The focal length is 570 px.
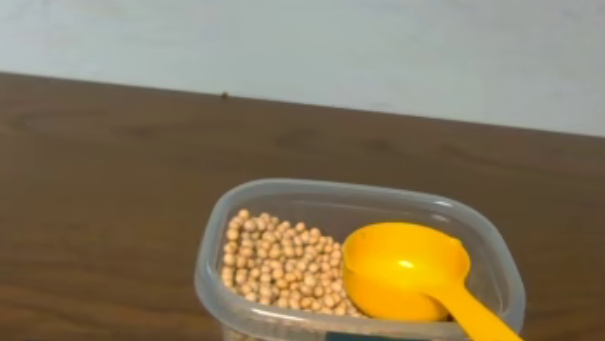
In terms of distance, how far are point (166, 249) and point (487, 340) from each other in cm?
22.6

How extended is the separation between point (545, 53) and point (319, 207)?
1.277ft

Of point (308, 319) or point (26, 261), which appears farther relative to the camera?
point (26, 261)

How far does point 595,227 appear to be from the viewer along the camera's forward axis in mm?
464

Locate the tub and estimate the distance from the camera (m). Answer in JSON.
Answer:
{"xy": [360, 303], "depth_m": 0.276}

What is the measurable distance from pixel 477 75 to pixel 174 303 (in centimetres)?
41.6

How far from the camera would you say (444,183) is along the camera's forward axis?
0.50 m

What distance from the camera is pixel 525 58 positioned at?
0.59 m

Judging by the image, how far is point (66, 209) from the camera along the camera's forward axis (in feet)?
1.34

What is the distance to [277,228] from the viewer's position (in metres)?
0.32

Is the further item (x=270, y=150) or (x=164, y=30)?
(x=164, y=30)

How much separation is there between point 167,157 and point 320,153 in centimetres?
13.7

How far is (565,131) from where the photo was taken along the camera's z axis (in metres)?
0.63

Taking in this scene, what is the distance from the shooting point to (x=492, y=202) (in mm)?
481

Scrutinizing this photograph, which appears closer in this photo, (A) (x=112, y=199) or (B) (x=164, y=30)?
(A) (x=112, y=199)

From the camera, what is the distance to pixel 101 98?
1.897 feet

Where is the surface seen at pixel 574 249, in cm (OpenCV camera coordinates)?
(21.3, 6.2, 43.0)

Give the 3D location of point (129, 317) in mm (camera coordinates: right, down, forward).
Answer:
(-99, 84, 324)
